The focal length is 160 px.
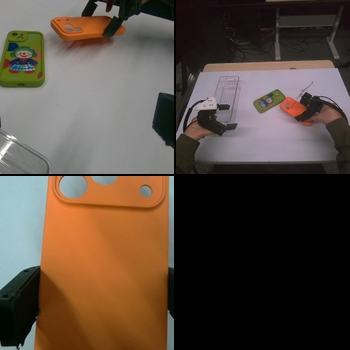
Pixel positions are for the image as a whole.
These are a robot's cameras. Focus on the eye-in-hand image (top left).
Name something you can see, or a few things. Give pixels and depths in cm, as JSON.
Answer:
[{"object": "green case", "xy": [22, 60], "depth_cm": 26.3}, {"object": "orange case", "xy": [85, 28], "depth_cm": 31.5}]

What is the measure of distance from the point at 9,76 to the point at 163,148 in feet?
0.807

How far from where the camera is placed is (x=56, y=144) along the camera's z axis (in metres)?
0.194

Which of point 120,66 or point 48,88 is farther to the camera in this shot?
point 120,66

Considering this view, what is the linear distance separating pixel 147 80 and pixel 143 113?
81mm

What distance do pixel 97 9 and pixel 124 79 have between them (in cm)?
29.1

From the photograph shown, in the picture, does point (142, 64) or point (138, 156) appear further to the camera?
point (142, 64)

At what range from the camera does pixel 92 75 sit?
11.58 inches

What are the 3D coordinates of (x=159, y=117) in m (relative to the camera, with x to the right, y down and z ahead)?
(0.038, 0.016, 0.089)

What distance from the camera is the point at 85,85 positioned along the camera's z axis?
0.274m

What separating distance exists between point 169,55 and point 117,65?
0.151 metres

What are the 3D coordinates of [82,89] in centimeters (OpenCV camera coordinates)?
(-0.9, 0.4, 26.6)

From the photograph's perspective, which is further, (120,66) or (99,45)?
(99,45)

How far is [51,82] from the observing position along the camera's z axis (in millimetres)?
259

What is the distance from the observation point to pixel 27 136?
19.1cm

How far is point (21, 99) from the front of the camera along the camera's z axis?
0.736ft

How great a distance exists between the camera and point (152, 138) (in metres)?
0.236

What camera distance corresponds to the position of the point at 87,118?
231 mm
